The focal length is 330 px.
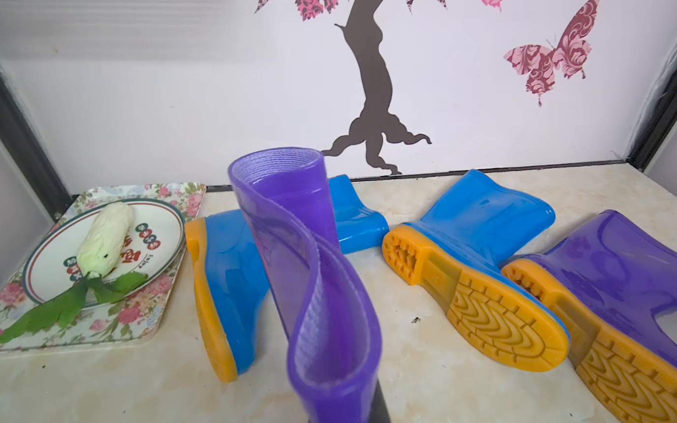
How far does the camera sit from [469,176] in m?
0.597

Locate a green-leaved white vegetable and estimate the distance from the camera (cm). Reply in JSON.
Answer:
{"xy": [104, 238], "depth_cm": 45.7}

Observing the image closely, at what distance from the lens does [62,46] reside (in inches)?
19.39

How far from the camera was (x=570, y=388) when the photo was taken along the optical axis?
0.361 metres

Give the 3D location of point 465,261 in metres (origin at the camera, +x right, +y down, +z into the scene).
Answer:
(0.155, 0.057, 0.400)

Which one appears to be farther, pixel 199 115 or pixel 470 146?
pixel 470 146

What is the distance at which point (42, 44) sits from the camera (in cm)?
48.8

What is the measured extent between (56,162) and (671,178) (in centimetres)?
122.3

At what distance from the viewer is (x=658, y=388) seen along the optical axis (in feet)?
0.965

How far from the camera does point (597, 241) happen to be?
463 mm

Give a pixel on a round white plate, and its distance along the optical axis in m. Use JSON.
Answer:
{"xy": [158, 231], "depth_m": 0.521}

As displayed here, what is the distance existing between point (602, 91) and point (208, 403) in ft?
2.816

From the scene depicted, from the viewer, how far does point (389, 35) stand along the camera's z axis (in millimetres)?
549

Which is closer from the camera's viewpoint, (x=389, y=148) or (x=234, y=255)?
(x=234, y=255)

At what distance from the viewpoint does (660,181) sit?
71.6 centimetres

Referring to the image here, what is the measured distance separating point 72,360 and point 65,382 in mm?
25

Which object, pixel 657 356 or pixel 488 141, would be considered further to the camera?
pixel 488 141

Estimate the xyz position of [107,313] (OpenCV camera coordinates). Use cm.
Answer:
(-29.6, 12.2, 42.3)

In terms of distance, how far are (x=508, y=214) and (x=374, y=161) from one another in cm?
27.1

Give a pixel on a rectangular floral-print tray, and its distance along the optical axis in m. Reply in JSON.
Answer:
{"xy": [133, 323], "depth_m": 0.413}
